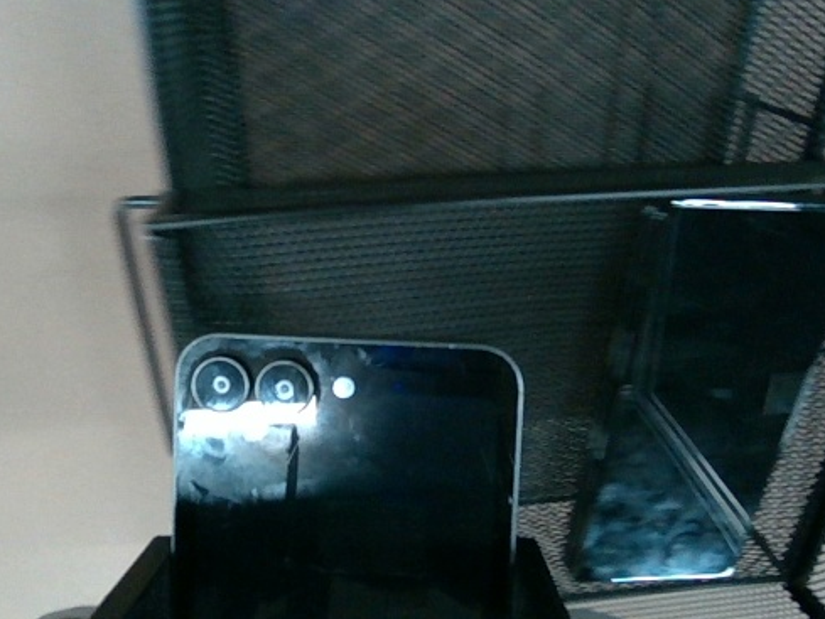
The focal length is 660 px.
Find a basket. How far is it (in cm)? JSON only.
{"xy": [490, 198], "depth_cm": 16.6}
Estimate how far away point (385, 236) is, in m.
0.182
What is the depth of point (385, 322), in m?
0.198
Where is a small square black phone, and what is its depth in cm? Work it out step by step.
Location: (339, 528)
Edges: (173, 521), (516, 537)
Size in pixels = √((516 - 173)² + (537 - 521)²) = 343 px
Actual size ≈ 7.5 cm
Distance from the camera = focal length · actual size / size in pixels = 660 · 7.5 / 343 = 14.4 cm
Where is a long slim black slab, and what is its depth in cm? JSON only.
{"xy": [709, 407], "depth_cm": 22.1}
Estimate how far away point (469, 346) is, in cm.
14.1
